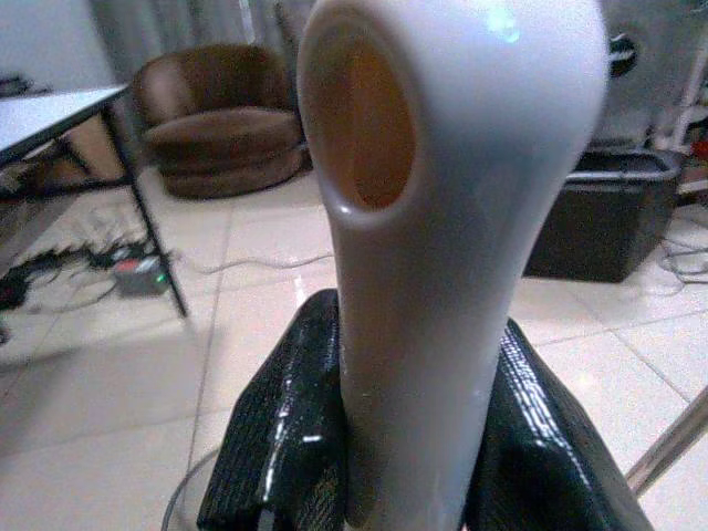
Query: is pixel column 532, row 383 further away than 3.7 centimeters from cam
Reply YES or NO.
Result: YES
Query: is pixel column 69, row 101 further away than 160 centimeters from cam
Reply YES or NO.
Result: NO
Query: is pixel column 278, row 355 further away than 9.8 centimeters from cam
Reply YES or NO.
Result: NO
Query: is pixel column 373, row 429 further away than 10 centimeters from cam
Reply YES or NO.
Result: NO
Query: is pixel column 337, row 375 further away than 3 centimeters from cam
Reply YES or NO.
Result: YES
